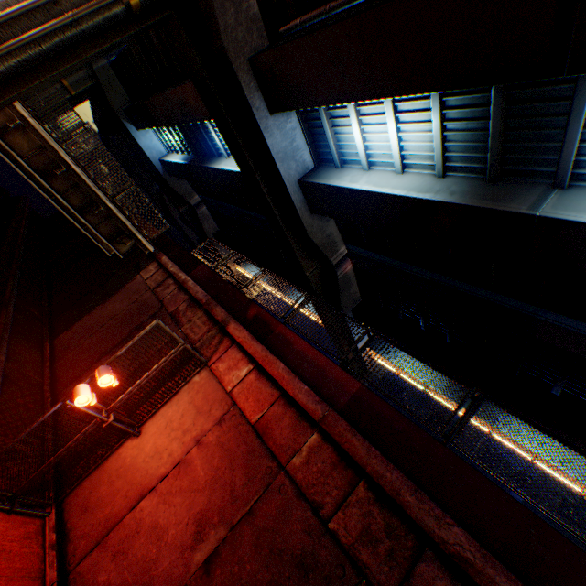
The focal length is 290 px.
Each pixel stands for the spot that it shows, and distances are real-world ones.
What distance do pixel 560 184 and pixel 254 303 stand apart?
9505 mm

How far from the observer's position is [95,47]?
33.2 ft

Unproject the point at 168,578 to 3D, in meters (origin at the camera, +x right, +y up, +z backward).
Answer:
(-2.22, -5.11, -5.25)

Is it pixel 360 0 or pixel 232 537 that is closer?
pixel 232 537

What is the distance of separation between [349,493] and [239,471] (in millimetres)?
2302

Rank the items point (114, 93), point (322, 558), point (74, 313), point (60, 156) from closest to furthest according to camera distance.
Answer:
point (322, 558) → point (60, 156) → point (74, 313) → point (114, 93)

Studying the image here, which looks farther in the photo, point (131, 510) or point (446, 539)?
point (131, 510)

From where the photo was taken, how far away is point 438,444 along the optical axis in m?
5.16

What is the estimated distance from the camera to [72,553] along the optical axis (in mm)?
6258

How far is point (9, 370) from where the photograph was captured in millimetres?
9719

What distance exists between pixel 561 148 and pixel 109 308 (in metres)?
16.8

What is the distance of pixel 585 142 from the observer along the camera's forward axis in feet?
24.5

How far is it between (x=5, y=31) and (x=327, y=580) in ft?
49.8

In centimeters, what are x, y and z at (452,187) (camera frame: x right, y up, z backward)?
(554, 367, -1016)

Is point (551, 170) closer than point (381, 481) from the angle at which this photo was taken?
No

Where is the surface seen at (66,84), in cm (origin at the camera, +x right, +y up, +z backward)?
(-2133, 1961, -2758)

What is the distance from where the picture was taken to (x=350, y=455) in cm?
539

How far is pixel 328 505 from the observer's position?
5.01m

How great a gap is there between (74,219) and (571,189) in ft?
67.1

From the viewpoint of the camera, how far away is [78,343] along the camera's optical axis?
1208 centimetres

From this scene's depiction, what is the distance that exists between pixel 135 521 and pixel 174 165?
32157 millimetres

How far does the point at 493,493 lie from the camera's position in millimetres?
4473

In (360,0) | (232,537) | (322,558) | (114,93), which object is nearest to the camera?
(322,558)
